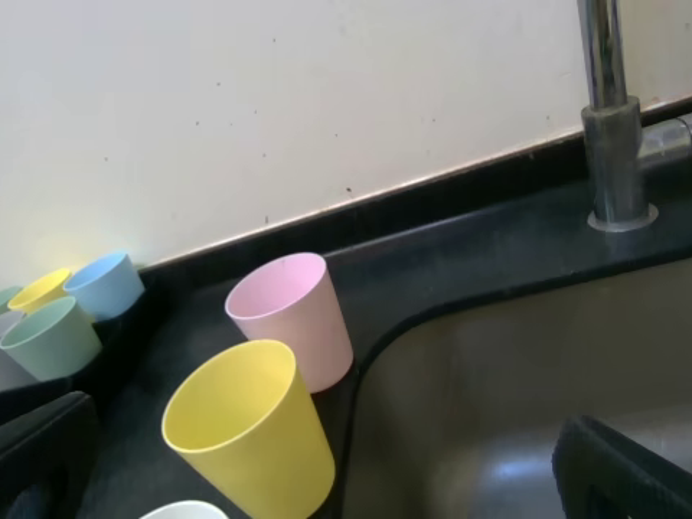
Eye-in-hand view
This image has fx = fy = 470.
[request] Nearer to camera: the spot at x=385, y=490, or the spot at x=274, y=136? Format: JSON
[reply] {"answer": "spot at x=385, y=490"}
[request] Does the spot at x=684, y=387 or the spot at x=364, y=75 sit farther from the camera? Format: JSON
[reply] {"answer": "spot at x=364, y=75"}
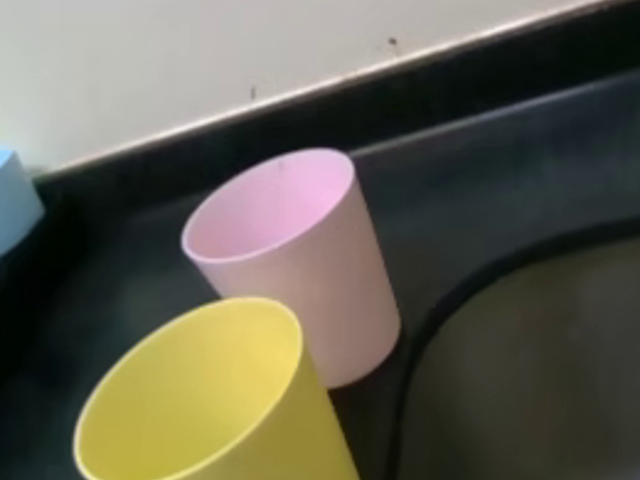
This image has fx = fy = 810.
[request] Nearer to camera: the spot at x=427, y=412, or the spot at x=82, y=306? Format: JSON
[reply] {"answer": "spot at x=427, y=412"}
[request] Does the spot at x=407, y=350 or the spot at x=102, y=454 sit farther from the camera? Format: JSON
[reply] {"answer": "spot at x=407, y=350"}
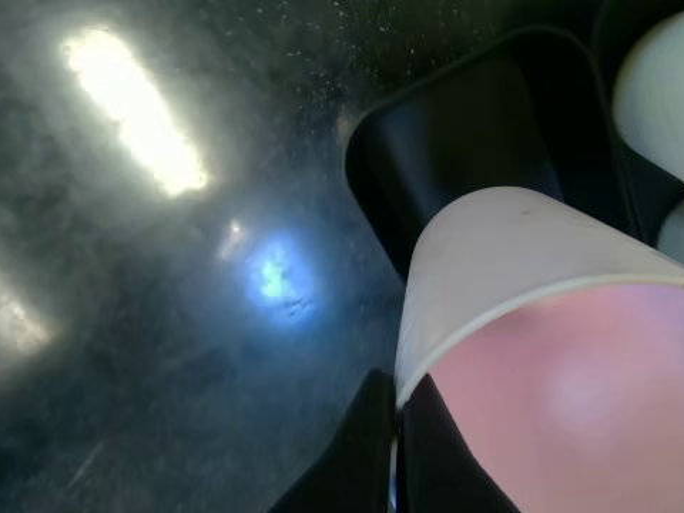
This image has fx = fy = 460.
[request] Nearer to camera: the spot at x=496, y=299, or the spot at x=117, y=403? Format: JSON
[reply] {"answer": "spot at x=496, y=299"}
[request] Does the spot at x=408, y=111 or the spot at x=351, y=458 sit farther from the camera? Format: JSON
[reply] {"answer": "spot at x=408, y=111"}
